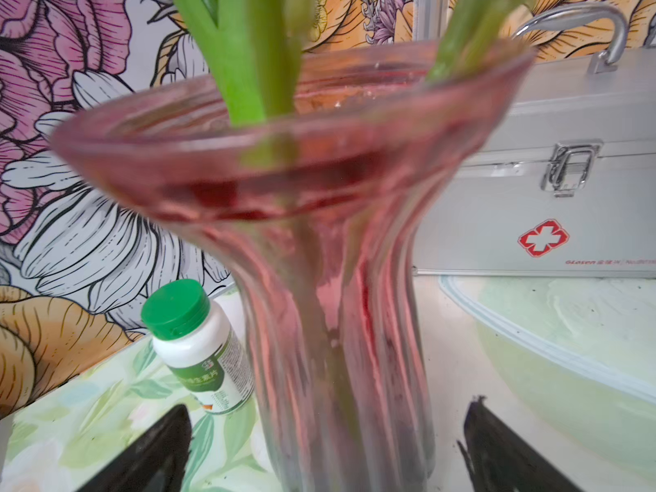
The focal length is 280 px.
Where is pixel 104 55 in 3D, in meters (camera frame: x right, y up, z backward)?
(-0.203, 0.161, -0.255)

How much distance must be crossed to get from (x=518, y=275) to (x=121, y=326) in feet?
1.53

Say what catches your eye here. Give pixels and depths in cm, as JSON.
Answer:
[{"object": "green-capped bottle", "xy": [196, 340], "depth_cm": 17.8}, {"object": "metal case", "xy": [579, 192], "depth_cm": 22.8}]

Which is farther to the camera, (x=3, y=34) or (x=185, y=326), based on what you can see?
(x=3, y=34)

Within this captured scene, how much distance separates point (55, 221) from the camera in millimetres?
272

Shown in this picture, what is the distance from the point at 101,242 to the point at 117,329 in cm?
11.0

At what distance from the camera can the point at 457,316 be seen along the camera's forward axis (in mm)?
261

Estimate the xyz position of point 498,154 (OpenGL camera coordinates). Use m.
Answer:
(0.135, 0.067, -0.222)

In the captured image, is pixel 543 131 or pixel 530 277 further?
pixel 530 277

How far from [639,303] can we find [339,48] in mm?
438

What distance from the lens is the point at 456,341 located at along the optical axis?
0.24m

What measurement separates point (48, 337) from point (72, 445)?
0.14 metres

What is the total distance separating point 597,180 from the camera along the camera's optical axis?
221mm

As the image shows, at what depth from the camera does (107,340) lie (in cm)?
33.7

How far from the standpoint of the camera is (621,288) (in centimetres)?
26.2

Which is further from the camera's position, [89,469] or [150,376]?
[150,376]

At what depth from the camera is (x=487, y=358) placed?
22.7 cm

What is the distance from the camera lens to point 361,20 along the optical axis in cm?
41.4
